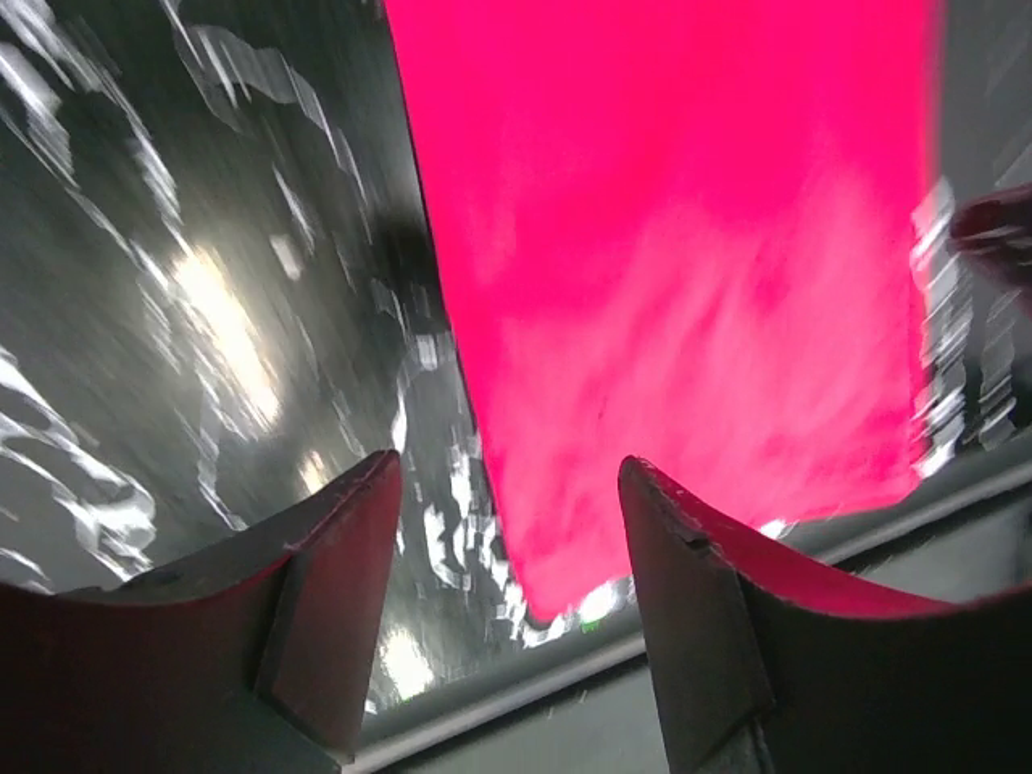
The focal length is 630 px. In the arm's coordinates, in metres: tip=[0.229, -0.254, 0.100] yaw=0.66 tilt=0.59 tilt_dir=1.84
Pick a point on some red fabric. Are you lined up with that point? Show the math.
Red fabric: at (671, 186)
Where the gripper would land: (451, 367)
Error right in the image ≈ 0.077 m
Error up in the image ≈ 0.065 m
Image right, in the arm's axes = (cos(yaw), sin(yaw)) = (cos(0.66), sin(0.66)) = (0.790, 0.613)
Image up, in the arm's axes = (-sin(yaw), cos(yaw)) = (-0.613, 0.790)
Move = error right * image right + error up * image up = 0.077 * (0.790, 0.613) + 0.065 * (-0.613, 0.790) = (0.021, 0.099) m
Target = tip + move = (0.229, -0.254) + (0.021, 0.099) = (0.250, -0.155) m
Distance to move = sqrt(0.021^2 + 0.099^2) = 0.101 m
Lined up (within 0.02 m)? 0.101 >= 0.02, so no
